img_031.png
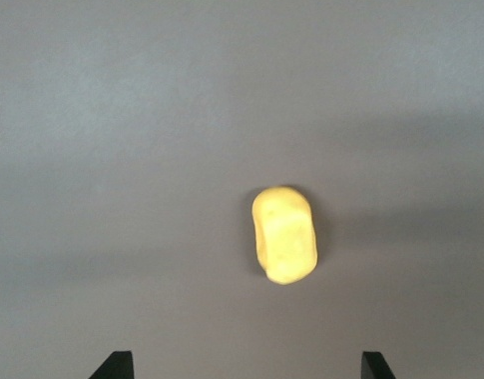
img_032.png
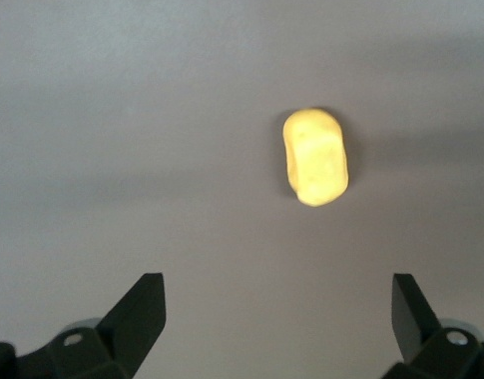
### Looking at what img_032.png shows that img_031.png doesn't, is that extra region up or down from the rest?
down

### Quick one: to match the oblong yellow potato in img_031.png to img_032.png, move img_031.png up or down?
up

